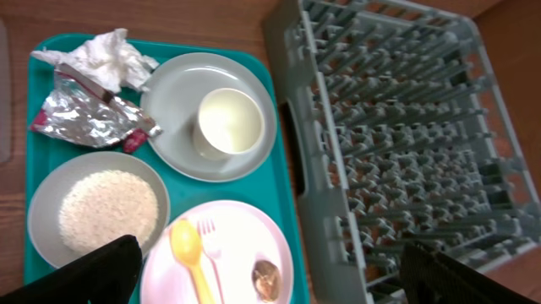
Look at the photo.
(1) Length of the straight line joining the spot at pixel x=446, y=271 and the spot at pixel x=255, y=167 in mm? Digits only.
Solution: 318
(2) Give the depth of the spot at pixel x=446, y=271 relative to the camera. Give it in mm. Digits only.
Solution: 72
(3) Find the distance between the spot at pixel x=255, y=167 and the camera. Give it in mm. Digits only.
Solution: 382
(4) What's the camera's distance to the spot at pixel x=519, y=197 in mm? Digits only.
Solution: 567
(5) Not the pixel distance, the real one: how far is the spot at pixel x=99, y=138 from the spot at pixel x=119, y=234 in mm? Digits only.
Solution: 107
